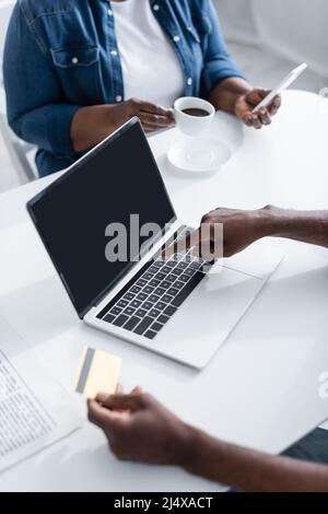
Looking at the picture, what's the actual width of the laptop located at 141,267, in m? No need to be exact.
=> 0.25 metres.
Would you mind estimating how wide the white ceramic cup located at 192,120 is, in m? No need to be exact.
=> 0.08 metres.
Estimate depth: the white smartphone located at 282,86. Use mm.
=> 1606 millimetres.
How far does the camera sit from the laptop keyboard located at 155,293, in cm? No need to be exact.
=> 128 centimetres.
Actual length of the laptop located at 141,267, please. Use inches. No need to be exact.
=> 14 inches.
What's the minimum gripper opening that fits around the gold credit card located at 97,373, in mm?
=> 71 millimetres.
